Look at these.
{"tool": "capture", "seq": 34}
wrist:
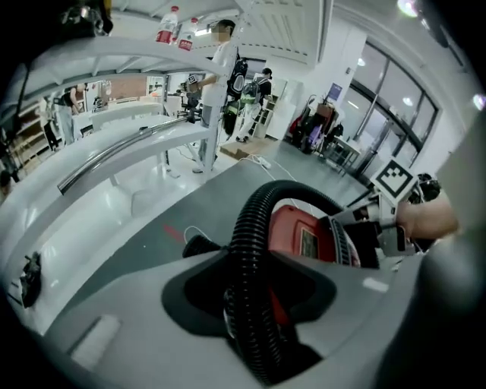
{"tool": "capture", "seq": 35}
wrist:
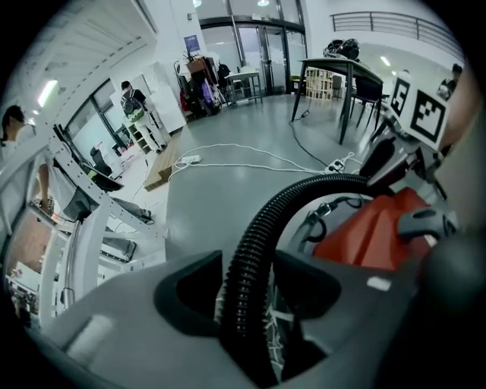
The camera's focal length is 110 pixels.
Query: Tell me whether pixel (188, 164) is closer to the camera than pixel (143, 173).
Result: yes
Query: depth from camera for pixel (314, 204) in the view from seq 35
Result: Estimated at 53.2 cm.
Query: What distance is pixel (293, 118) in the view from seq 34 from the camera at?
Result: Maybe 270.8 cm.
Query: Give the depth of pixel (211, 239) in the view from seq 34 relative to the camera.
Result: Roughly 54.0 cm.
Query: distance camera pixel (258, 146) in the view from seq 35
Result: It's 96.2 cm away.
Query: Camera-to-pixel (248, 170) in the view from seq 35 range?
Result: 78.1 cm.
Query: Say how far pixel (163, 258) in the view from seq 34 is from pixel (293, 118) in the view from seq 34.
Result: 371.5 cm or so.
